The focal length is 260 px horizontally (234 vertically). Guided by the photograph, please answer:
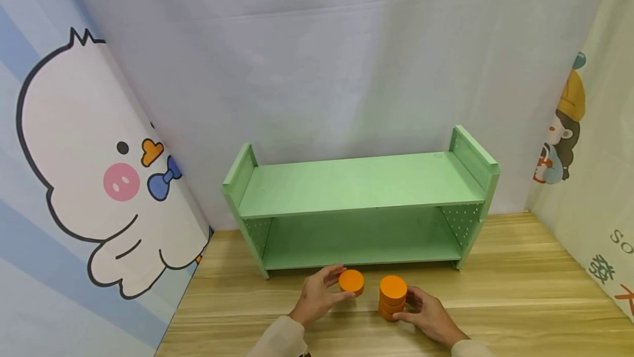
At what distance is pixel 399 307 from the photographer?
1.762ft

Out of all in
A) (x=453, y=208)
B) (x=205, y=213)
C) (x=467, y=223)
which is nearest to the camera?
(x=467, y=223)

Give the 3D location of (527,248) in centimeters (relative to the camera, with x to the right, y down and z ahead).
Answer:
(55.9, 20.7, 68.4)

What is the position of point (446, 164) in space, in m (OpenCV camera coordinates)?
(0.298, -0.036, 0.597)

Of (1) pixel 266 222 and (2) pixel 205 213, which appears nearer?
(1) pixel 266 222

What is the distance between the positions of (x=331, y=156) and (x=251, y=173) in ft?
0.692

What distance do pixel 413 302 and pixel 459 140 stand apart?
0.420 meters

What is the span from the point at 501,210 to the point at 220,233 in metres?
0.891

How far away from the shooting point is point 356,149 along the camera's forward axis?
68.8 centimetres

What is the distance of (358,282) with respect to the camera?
0.550 meters

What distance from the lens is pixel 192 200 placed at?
2.622 ft

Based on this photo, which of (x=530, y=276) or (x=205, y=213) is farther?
(x=205, y=213)

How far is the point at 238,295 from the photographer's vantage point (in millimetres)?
676

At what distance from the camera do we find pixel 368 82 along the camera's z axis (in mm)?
598

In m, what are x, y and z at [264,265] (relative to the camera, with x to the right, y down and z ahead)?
(-0.129, 0.240, 0.662)

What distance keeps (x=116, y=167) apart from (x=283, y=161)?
13.96 inches

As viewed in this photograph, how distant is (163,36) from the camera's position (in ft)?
1.794

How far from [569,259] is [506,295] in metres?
0.216

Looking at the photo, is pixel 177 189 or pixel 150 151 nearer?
pixel 150 151

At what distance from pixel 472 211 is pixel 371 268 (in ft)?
0.943

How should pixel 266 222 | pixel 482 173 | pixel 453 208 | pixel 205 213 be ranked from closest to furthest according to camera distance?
pixel 482 173
pixel 453 208
pixel 266 222
pixel 205 213

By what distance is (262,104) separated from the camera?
0.634 m

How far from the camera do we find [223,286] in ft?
2.294
